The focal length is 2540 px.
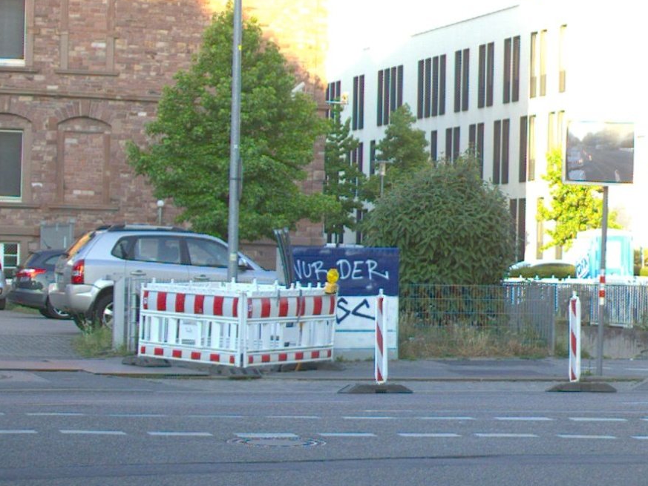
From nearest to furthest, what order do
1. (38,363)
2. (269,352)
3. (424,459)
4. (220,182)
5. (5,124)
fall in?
(424,459) → (269,352) → (38,363) → (220,182) → (5,124)

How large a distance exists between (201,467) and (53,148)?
5485cm

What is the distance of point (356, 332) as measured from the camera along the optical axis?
34592mm

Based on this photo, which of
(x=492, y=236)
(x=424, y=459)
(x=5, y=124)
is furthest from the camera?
(x=5, y=124)

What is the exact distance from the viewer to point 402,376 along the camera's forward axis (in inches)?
1216

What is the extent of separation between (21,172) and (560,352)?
37040mm

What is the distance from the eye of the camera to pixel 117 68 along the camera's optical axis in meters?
73.0

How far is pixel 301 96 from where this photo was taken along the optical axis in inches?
2622

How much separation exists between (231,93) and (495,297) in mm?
35159

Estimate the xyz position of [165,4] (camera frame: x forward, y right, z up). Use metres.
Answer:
(73.50, -4.53, 6.79)

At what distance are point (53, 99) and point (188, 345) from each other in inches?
1543

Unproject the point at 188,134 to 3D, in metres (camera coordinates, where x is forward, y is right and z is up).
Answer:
(65.44, -3.44, 2.75)

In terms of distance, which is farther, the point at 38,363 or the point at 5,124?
the point at 5,124

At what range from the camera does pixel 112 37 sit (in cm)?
7306

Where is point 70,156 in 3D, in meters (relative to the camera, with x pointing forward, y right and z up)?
(72.83, -7.18, 2.43)

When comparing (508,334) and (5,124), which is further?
(5,124)

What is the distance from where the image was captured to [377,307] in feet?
120

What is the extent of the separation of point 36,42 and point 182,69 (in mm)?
4201

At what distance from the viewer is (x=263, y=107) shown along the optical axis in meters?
65.6

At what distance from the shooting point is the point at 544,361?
3772 centimetres

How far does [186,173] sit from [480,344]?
28739 millimetres

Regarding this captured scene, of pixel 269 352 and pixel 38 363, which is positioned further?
pixel 38 363

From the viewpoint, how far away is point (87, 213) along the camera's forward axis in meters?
72.9
